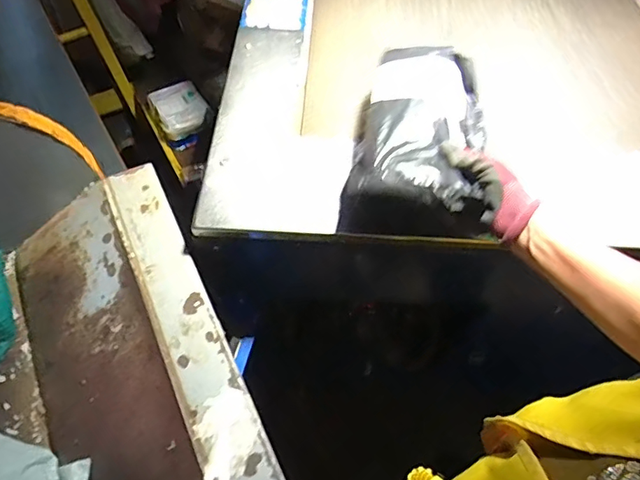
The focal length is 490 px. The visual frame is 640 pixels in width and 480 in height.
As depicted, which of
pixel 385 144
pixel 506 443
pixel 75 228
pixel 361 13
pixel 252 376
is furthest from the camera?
pixel 252 376

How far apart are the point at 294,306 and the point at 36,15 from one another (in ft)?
3.306

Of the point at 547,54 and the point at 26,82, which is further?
the point at 26,82

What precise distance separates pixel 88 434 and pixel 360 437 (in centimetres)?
81.5

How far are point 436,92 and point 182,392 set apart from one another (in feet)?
1.497

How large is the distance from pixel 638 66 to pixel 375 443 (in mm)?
1005

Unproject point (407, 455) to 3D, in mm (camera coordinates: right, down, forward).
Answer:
(217, 530, 1214)

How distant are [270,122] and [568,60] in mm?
601

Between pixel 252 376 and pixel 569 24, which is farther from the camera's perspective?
pixel 252 376

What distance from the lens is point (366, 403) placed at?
1236 millimetres

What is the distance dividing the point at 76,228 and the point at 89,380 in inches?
8.40

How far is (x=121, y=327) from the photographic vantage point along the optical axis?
23.58 inches

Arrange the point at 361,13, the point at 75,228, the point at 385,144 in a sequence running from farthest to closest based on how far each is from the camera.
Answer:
the point at 361,13 → the point at 75,228 → the point at 385,144

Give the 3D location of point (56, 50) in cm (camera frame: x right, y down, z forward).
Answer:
(-72.7, -52.6, 135.8)

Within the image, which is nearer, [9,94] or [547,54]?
[547,54]

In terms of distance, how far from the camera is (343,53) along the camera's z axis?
74.5cm

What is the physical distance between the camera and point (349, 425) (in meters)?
1.254

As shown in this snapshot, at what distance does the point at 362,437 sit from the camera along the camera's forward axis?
1246mm

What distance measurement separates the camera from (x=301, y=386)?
4.185 feet

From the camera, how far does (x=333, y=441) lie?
1268 millimetres

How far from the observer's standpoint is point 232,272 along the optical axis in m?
1.211

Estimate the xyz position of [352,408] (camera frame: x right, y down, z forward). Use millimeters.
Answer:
(83, 428, 1248)

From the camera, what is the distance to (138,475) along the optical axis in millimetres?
532
